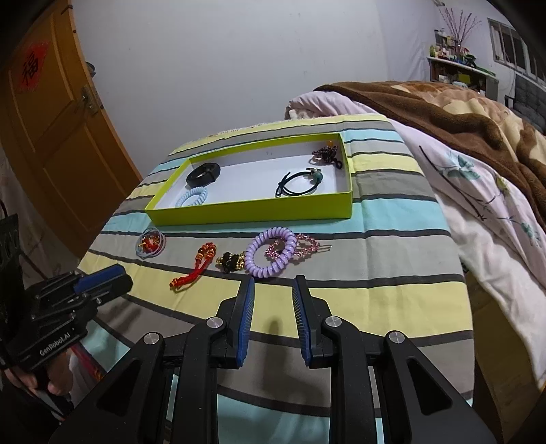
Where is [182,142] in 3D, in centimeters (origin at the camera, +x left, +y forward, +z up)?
(60.5, 125.7, 59.1)

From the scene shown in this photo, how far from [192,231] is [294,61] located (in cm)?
139.9

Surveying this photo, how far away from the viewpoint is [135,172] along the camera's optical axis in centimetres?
94.2

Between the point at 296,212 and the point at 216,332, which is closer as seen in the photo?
the point at 216,332

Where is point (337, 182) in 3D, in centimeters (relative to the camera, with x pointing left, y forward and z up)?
(-8.3, 25.1, 5.9)

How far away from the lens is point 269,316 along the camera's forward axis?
159 mm

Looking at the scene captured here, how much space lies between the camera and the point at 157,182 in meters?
0.418

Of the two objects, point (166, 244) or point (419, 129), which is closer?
point (166, 244)

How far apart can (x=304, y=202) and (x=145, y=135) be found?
1424mm

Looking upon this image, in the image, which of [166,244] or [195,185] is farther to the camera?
[195,185]

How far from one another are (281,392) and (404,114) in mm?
680

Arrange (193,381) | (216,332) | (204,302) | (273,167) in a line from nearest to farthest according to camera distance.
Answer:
(193,381), (216,332), (204,302), (273,167)

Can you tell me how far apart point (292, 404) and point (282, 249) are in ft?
0.454

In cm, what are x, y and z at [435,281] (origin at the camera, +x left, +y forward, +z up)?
(-13.7, 13.2, -4.4)

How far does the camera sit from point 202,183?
1.067 ft

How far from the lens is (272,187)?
276 mm

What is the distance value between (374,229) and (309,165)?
14.7cm

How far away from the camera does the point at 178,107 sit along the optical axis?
1090mm

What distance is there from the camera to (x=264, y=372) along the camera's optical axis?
0.415 feet

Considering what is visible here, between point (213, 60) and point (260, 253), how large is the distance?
1337 mm

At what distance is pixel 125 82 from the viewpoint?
841mm

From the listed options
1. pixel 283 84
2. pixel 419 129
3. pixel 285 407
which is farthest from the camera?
pixel 283 84

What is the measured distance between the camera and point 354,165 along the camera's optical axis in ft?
0.865
